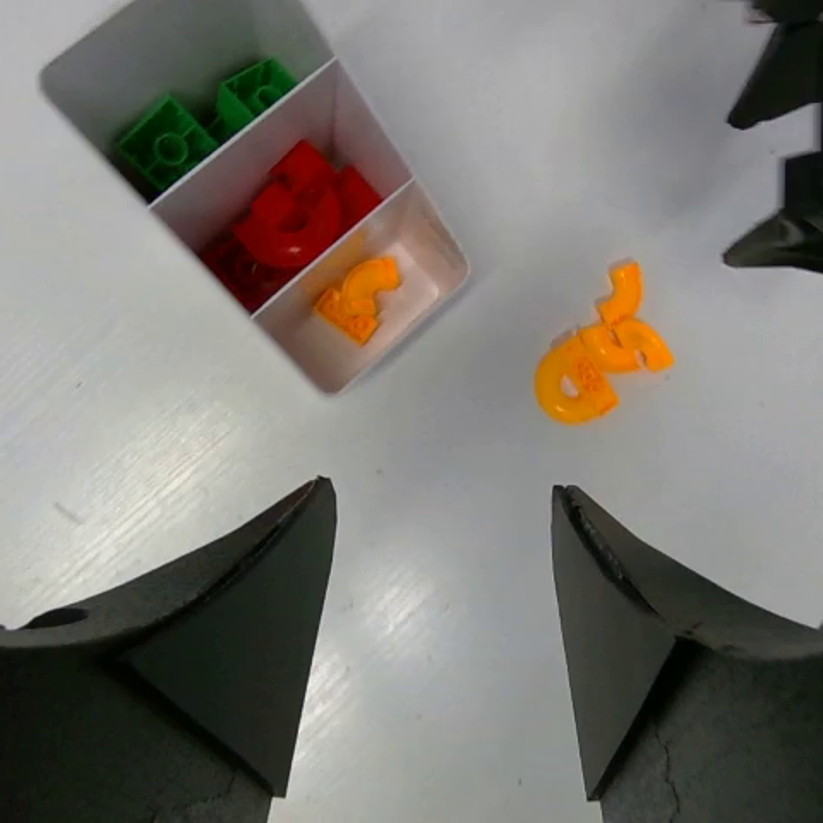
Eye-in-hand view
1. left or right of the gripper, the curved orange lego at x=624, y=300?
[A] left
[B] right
[B] right
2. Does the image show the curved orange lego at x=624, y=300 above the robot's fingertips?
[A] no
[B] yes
[B] yes
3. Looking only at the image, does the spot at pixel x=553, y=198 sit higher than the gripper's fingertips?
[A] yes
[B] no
[A] yes
